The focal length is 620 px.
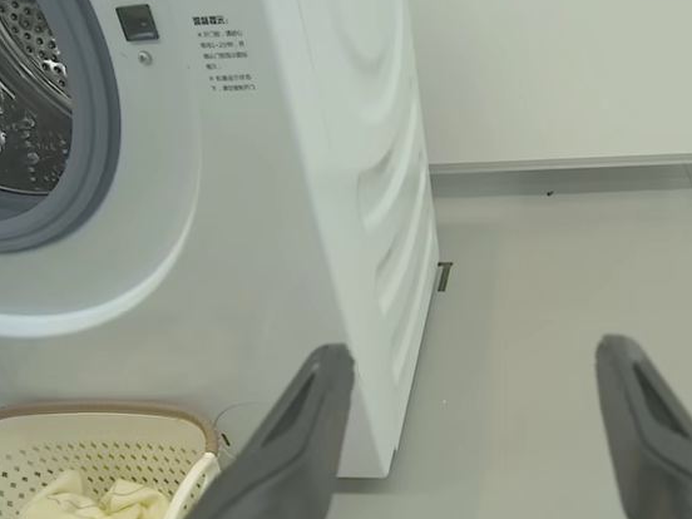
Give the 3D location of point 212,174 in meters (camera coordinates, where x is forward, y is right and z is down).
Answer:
(0.466, -0.089, -0.058)

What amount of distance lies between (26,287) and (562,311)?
617 mm

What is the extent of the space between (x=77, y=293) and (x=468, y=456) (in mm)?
407

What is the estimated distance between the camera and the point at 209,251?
508mm

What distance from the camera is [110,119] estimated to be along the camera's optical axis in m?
0.483

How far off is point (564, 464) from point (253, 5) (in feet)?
1.687

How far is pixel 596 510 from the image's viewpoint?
1.865 feet

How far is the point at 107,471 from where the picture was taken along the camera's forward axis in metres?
0.677

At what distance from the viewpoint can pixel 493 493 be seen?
616 millimetres

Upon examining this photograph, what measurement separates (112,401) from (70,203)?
0.689 ft

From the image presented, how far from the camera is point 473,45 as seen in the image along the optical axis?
38.77 inches

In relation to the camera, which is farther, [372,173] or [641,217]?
[641,217]

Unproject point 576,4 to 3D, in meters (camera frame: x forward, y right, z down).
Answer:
(0.918, 0.349, -0.391)

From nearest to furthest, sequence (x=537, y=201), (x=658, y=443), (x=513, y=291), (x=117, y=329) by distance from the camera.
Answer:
(x=658, y=443) → (x=117, y=329) → (x=513, y=291) → (x=537, y=201)

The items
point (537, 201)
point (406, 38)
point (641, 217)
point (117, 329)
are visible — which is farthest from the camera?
point (537, 201)

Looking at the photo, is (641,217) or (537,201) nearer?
(641,217)

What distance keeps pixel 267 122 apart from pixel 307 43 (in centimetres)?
6.1

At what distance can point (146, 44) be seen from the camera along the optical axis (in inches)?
17.46

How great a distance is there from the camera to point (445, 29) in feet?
3.221

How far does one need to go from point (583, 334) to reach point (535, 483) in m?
0.245

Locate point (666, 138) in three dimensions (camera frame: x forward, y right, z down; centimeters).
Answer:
(99.5, 54.5, -20.9)

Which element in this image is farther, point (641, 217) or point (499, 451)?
point (641, 217)

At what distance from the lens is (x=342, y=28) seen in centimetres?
51.0
